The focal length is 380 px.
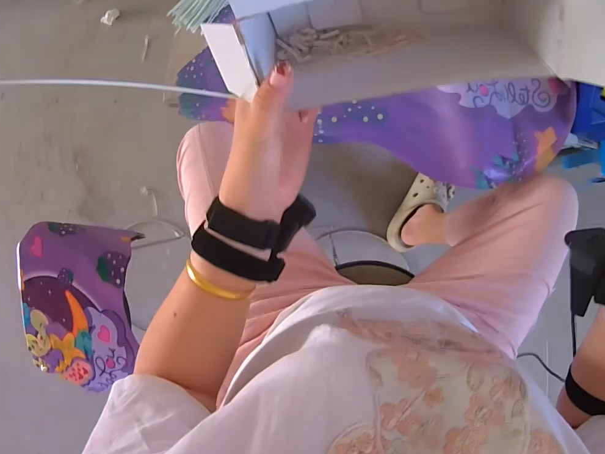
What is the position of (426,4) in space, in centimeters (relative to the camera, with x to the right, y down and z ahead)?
(10.4, -18.9, 26.6)

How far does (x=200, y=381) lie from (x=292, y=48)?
294 millimetres

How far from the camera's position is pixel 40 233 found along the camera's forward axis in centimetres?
62.9

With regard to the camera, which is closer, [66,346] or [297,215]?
[297,215]

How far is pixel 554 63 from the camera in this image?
0.203 metres

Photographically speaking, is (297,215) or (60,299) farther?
(60,299)

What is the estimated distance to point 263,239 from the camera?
30.4cm

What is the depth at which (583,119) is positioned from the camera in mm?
505

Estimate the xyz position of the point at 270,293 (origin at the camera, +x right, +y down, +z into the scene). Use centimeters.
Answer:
(-4.1, 8.6, 48.1)

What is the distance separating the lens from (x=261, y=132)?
251 millimetres

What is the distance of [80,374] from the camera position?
2.085ft

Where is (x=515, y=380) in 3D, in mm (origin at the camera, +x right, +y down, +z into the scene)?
(131, 94, 191)

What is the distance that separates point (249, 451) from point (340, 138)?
48.1 cm

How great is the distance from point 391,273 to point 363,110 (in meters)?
0.265

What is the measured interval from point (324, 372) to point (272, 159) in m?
0.152

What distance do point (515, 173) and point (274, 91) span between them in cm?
48.9

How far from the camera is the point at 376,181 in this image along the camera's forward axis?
103.4 centimetres

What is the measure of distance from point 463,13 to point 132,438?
16.13 inches

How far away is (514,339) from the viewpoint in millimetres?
466

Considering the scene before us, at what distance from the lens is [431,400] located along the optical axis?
0.623ft
